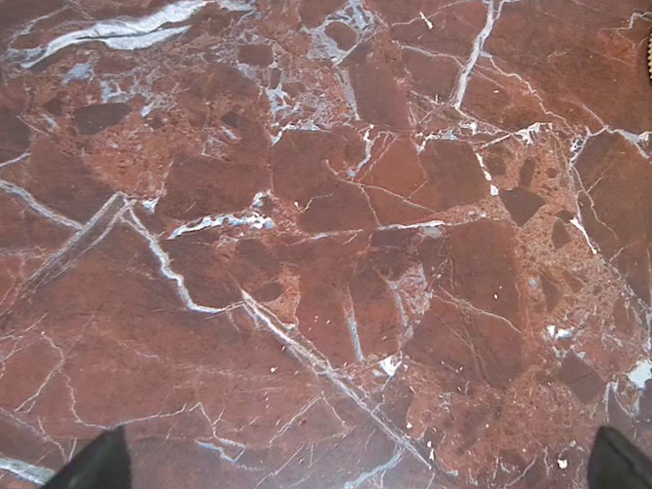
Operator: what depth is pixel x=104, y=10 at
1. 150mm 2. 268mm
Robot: 2.
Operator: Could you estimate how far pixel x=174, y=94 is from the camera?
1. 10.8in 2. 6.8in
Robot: 1.
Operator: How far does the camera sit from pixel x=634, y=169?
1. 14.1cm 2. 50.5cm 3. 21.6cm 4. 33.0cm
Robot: 4.
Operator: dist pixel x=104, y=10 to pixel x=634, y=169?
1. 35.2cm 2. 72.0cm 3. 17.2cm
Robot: 1.
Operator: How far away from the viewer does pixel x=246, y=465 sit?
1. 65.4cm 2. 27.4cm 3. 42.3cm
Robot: 2.
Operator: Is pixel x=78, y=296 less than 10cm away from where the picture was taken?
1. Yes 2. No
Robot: 2.
